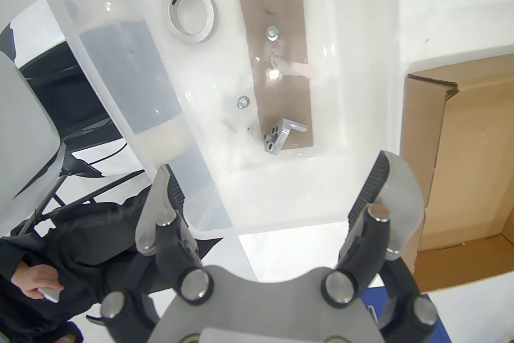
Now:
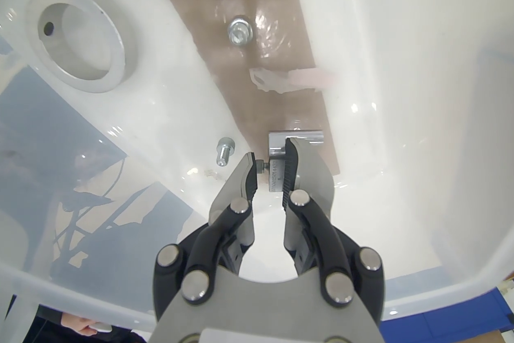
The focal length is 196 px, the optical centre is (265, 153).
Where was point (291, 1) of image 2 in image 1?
[300, 25]
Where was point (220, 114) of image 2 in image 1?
[247, 79]
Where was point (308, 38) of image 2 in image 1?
[306, 46]
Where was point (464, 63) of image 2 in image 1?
[395, 81]
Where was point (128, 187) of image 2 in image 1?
[168, 115]
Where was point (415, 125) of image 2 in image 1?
[365, 119]
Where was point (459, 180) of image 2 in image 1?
hidden
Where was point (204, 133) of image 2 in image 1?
[233, 90]
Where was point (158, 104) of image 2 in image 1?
[213, 63]
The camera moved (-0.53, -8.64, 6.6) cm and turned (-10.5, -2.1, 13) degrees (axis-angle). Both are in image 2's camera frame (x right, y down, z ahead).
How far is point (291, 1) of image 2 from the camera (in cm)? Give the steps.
Same point in image 1: (300, 25)
Lens distortion: too large to triangulate
Depth ≈ 9.4 cm
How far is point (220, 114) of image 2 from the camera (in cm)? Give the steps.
Same point in image 1: (247, 79)
Lens distortion: small
Without the rotation = (247, 79) rotated by (10.5, 2.1, -13) degrees = (231, 41)
Parallax in y = 41 − 114 = -73 px
Pixels from centre = 41 − 153 = -112 px
Depth = (focal length × move down − pixels from centre × move ahead) / parallax = (196 × (-8.64) − (-112) × 6.6) / (-73) = (-1693.44 − (-739.2)) / (-73) = -954.24 / (-73) = 13.1 cm
